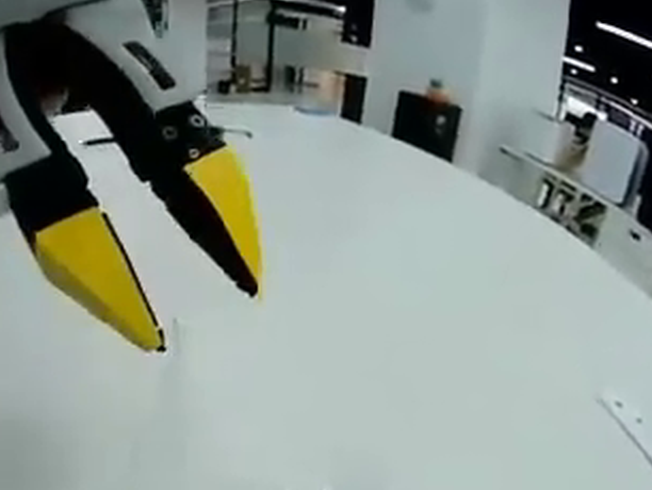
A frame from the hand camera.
**Question:** Estimate the distance between the camera and the spot at pixel (x=290, y=376).
A. 13.6 in
B. 6.4 in
**Answer:** A.

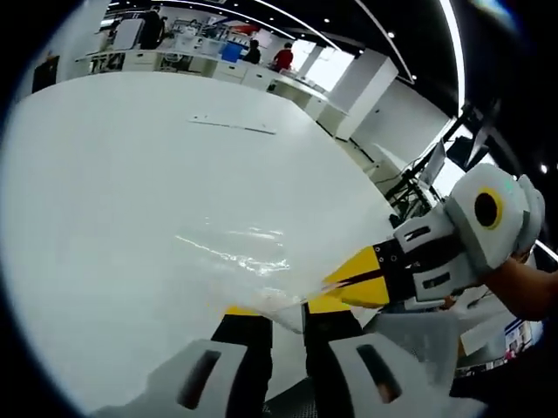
**Question:** Estimate the distance between the camera and the thin strip @ (x=231, y=126).
A. 18.8 in
B. 10.3 in
**Answer:** A.

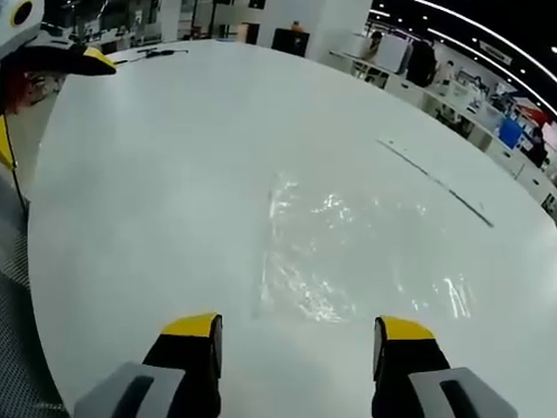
**Question:** Estimate the distance between the camera and the spot at pixel (x=363, y=255).
A. 26.8 in
B. 8.5 in
C. 15.1 in
**Answer:** B.

